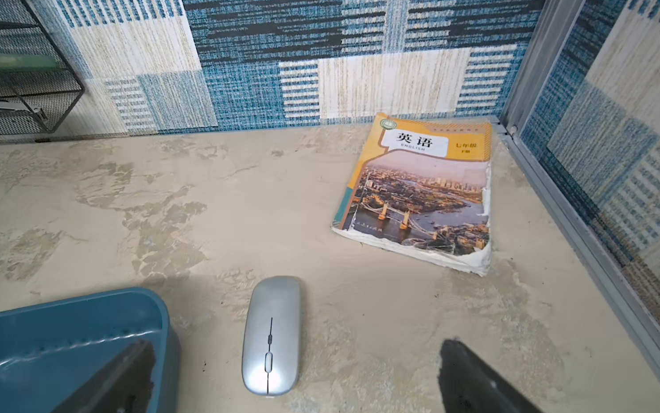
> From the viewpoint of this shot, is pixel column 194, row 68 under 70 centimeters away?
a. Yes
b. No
a
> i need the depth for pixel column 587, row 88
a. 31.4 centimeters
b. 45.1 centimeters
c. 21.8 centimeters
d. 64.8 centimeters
b
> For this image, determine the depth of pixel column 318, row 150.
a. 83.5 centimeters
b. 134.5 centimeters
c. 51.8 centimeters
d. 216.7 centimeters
c
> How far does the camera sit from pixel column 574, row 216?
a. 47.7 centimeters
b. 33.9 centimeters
a
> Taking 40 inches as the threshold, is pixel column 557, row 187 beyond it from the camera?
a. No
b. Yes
a
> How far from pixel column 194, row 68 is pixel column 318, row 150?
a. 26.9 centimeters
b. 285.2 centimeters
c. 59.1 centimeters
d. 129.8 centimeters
a
